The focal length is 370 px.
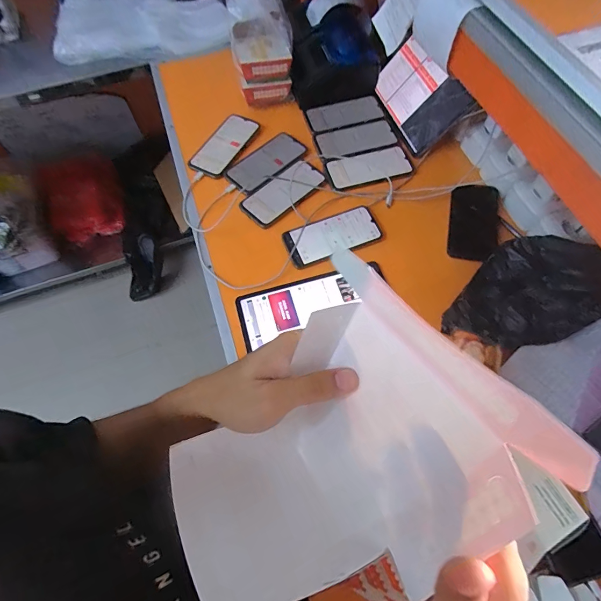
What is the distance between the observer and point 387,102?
80.3cm

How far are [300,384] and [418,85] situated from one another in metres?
0.74

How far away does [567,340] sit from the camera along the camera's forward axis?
520mm

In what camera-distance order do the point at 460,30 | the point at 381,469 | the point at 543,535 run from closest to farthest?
the point at 381,469
the point at 543,535
the point at 460,30

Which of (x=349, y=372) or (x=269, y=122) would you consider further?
(x=269, y=122)

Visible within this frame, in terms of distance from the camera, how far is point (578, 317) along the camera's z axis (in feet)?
1.65

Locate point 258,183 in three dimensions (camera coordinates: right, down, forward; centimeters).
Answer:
(-8.2, -22.8, 71.7)

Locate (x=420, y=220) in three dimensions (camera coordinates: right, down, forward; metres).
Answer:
(0.219, -0.145, 0.669)

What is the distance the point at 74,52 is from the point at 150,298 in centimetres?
91.3

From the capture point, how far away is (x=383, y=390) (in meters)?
0.24

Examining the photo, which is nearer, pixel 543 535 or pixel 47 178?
pixel 543 535

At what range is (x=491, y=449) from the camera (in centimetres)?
18.1

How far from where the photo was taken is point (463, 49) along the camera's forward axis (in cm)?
44.3

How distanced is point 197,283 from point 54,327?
0.61m

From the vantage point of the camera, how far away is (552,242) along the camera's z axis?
0.56 m

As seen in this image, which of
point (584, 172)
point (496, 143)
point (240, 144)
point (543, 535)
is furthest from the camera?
point (240, 144)

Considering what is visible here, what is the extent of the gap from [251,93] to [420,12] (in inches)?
16.52

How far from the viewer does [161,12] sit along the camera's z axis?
0.96 meters

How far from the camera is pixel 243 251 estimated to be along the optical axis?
681 millimetres

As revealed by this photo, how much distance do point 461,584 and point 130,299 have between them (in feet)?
5.27

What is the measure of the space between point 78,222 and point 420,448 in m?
1.77

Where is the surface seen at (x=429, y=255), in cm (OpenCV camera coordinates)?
(23.1, -8.1, 65.9)

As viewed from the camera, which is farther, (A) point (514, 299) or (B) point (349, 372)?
(A) point (514, 299)
